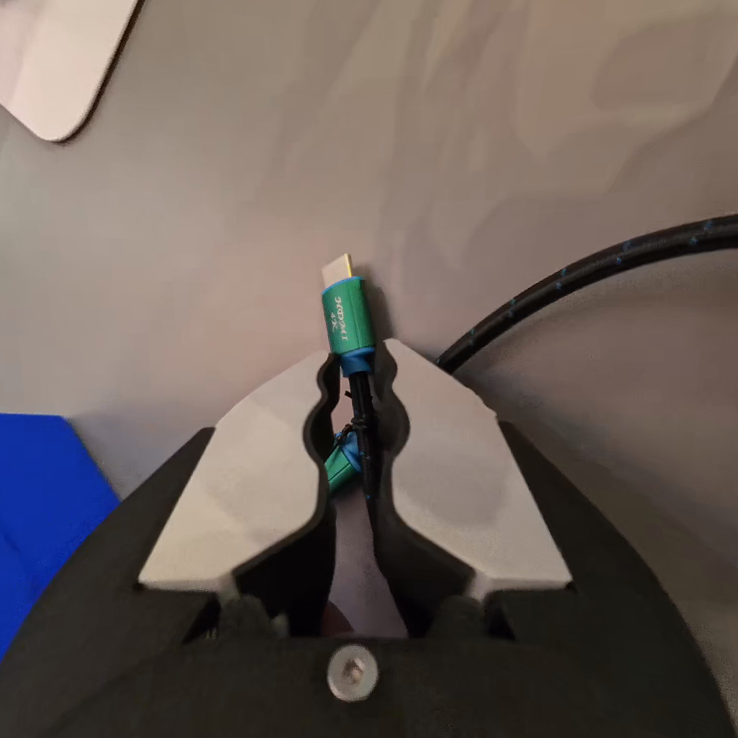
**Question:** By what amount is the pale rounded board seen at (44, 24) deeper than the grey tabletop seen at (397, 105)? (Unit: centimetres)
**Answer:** 7.2 centimetres

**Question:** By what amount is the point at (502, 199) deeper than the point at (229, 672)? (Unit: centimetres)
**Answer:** 9.0 centimetres

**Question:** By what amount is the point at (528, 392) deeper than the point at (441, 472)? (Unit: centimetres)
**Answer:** 5.0 centimetres

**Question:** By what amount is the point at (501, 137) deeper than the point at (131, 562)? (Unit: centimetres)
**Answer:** 7.5 centimetres

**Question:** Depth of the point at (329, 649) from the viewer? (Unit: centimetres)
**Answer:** 4.9 centimetres

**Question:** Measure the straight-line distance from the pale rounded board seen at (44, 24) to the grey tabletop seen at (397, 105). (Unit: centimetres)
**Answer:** 21.7 centimetres

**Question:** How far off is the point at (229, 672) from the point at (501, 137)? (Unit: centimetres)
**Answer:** 15.4 centimetres

